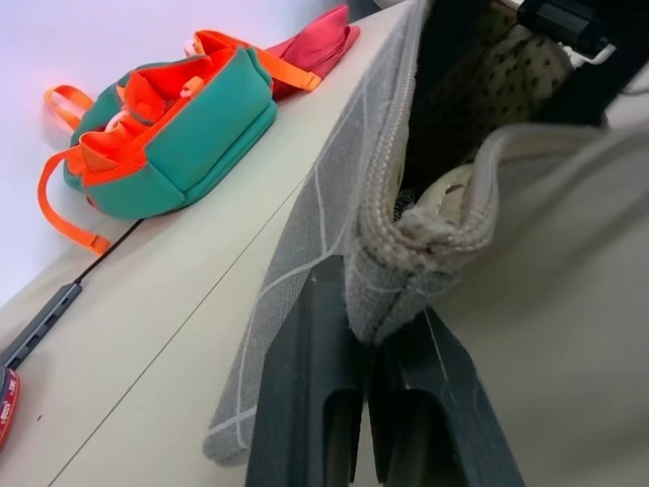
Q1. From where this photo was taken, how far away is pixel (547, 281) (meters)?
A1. I'd estimate 0.141m.

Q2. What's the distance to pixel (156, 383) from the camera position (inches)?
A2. The camera is 9.5in from pixel (156, 383).

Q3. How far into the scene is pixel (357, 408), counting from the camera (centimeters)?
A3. Estimated at 6.0cm.

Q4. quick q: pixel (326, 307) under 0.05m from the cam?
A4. no

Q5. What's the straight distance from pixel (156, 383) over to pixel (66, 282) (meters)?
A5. It's about 0.313m.

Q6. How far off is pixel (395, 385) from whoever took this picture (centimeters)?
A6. The camera is 6.0cm from pixel (395, 385).

